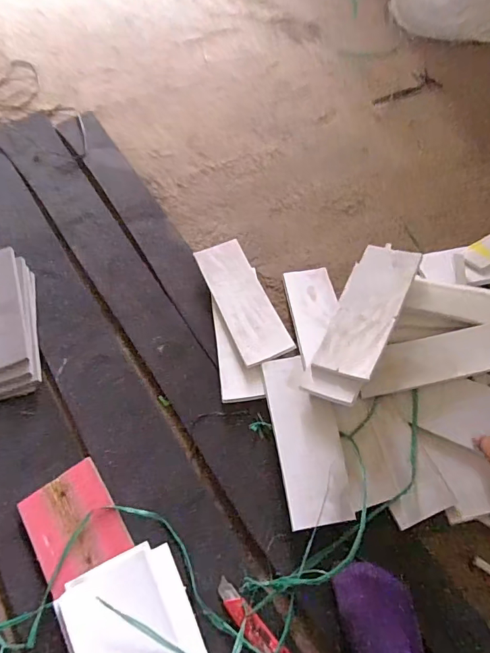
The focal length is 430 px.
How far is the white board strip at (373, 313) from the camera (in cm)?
79.1
